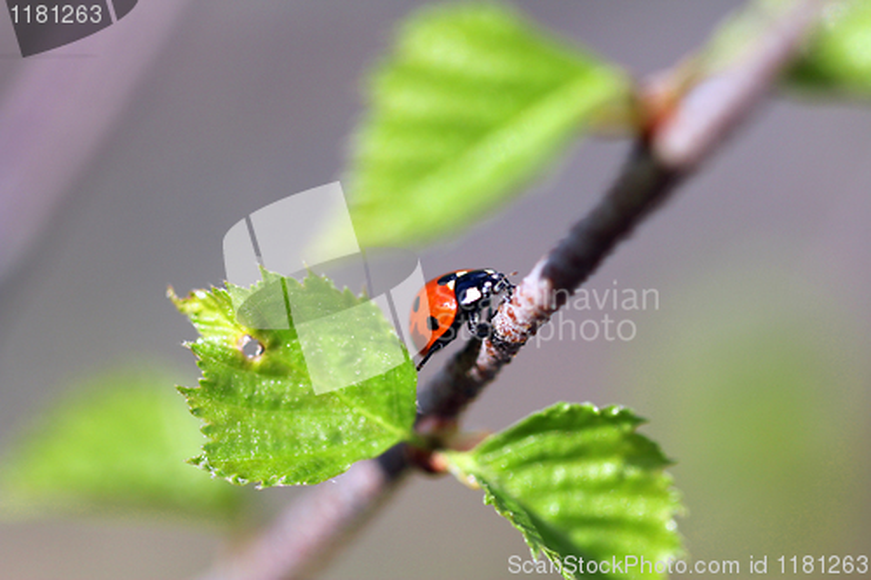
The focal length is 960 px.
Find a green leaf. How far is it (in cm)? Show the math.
Position in the image: (288, 377)
Opposite edges: (194, 352), (415, 411)
Apparent size = sqrt((415 - 194)**2 + (411 - 352)**2) = 229 px
Physical size ~ 1.2 cm
Depth = focal length * physical size / apparent size = 960 * 1.2 / 229 = 5.0 cm
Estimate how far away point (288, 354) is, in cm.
5.2
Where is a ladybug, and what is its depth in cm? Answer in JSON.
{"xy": [455, 307], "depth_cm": 6.4}
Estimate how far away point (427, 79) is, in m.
0.055
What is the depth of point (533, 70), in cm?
5.1
